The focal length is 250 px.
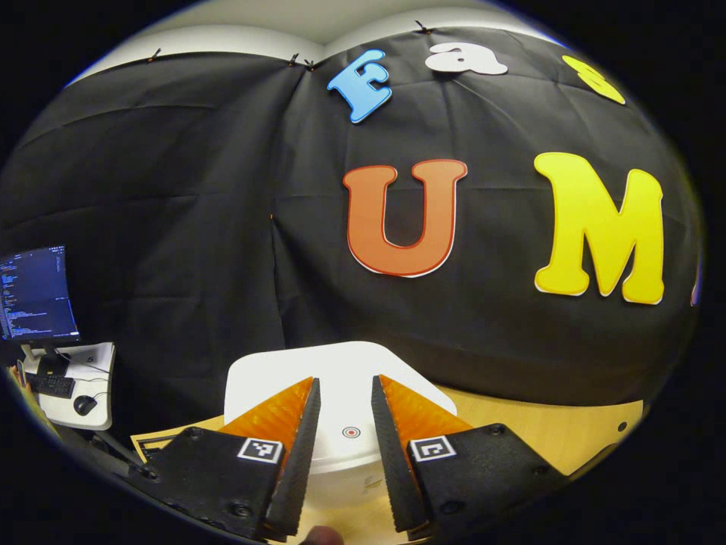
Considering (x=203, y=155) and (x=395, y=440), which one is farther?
(x=203, y=155)

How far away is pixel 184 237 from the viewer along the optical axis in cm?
54.6

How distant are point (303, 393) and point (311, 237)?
521 mm

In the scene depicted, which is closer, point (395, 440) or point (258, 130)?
point (395, 440)

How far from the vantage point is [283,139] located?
2.084 ft

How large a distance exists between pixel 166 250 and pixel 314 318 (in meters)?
0.50

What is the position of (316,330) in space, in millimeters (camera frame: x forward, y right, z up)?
(573, -114, -162)

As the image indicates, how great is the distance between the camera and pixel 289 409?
9.4cm

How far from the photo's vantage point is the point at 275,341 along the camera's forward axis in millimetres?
558

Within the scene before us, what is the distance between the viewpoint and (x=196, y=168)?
536mm

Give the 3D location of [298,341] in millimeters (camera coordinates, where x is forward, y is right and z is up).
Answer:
(569, -162, -195)

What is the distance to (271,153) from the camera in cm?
62.0

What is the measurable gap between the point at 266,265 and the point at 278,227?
0.12m

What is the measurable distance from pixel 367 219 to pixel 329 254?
0.14m

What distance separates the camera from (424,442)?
0.204ft

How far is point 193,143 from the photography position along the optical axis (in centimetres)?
51.6

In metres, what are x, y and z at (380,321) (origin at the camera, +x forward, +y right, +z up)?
(0.571, 0.042, -0.133)

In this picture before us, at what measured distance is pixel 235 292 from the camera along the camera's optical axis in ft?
1.83

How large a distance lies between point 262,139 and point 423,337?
799 mm

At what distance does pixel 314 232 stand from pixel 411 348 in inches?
16.20
